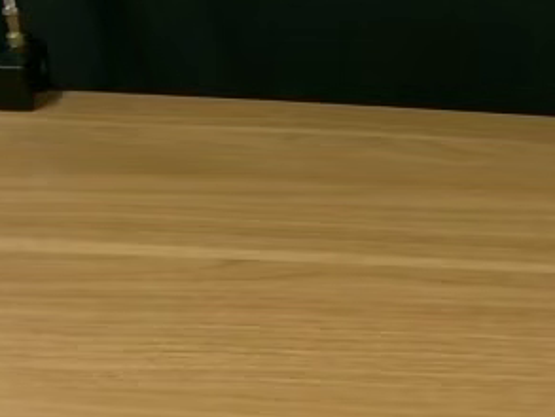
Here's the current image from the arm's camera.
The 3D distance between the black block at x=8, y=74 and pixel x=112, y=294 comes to twenty-seven centimetres.
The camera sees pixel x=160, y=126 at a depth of fifty-seven centimetres.
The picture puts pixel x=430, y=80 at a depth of seventy-one centimetres.
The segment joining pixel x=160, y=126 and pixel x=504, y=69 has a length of thirty-three centimetres.
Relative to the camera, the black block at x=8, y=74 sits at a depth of fifty-eight centimetres.
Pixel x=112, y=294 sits thirty-eight centimetres from the camera.
